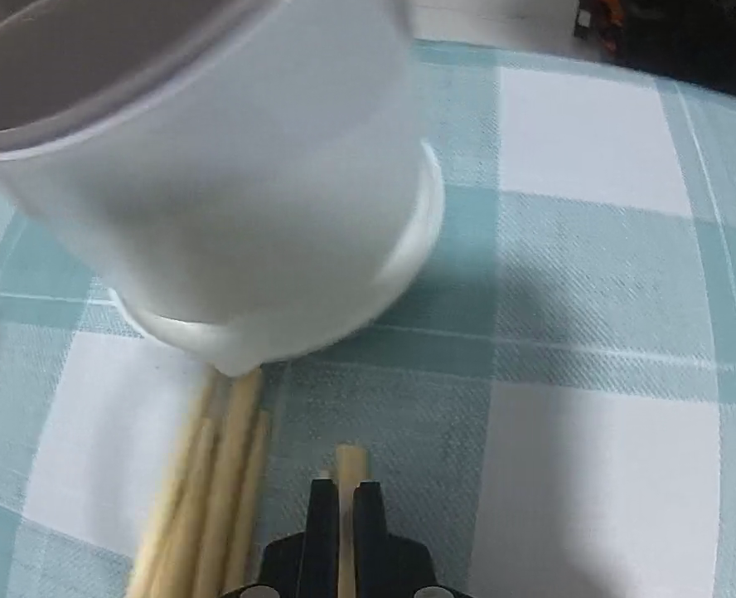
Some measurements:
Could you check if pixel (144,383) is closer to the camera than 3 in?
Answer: No
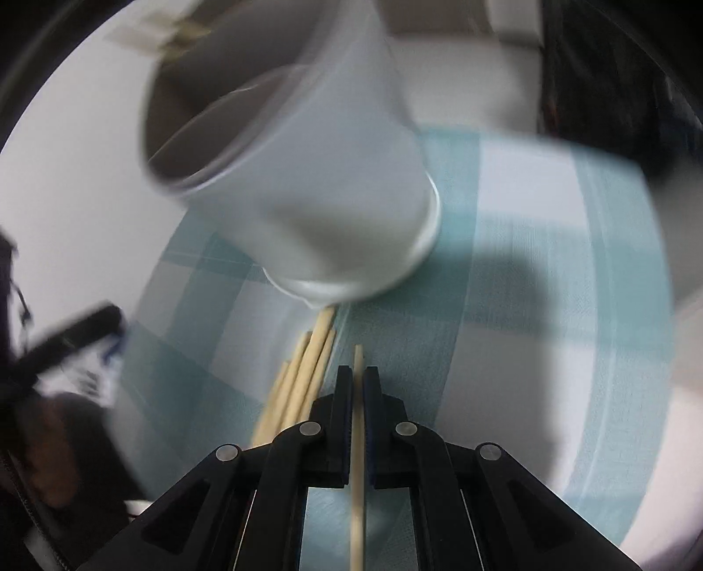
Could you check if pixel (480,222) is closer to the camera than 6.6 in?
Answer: Yes
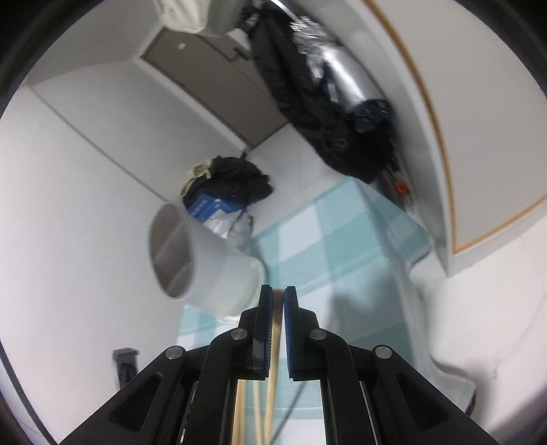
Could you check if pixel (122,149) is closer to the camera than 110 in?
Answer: Yes
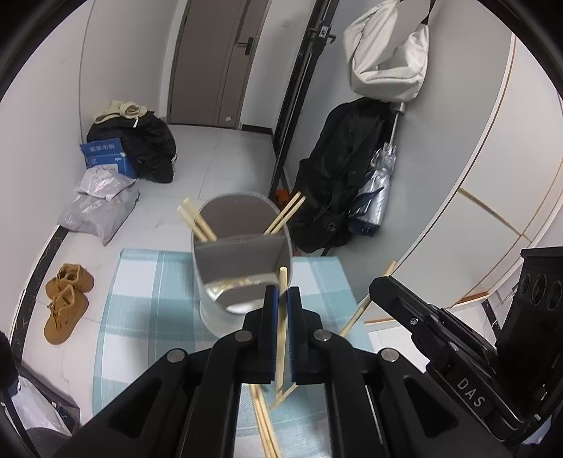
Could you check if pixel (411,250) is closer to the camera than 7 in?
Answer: No
